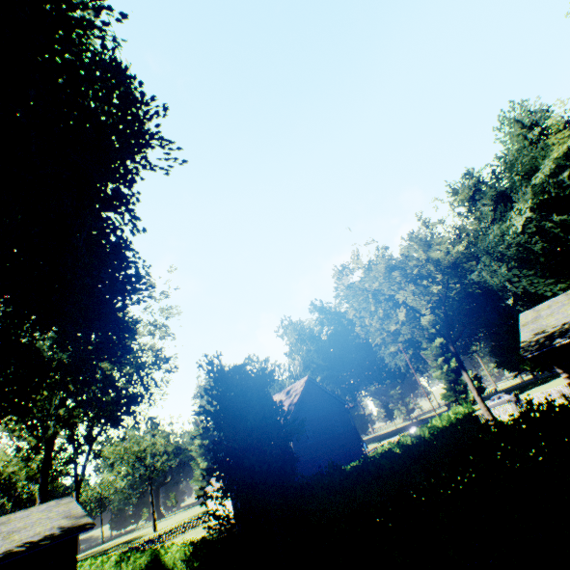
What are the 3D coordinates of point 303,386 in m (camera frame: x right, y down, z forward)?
(2.13, 11.82, 35.92)

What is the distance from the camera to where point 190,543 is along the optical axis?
1772 centimetres

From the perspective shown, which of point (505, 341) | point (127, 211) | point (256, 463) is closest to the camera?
point (127, 211)

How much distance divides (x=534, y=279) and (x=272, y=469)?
190ft

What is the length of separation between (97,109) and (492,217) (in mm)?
63167

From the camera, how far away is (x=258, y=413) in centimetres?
1212

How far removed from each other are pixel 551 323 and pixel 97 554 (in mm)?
86729

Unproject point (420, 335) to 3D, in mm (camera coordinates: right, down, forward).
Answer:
(14654, 5468, 33258)

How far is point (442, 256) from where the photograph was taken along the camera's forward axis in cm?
2954

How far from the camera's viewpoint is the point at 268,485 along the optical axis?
10501 mm

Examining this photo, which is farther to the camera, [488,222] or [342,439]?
[488,222]

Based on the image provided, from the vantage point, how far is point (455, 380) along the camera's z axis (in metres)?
52.6

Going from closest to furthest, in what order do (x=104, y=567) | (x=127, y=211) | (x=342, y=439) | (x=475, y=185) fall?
1. (x=127, y=211)
2. (x=104, y=567)
3. (x=342, y=439)
4. (x=475, y=185)

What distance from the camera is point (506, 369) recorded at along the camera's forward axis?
68.2 metres

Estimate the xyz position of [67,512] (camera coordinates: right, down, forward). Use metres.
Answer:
(-12.69, 13.26, 18.20)

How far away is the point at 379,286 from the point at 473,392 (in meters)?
14.0

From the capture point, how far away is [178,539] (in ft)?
122

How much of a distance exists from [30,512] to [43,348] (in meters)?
9.69

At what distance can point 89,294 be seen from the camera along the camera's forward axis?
14613 mm

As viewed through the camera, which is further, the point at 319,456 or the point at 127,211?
the point at 319,456

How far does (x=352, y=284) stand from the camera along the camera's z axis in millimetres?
79337

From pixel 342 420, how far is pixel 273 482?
29.4 metres

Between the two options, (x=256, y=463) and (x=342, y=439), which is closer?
(x=256, y=463)
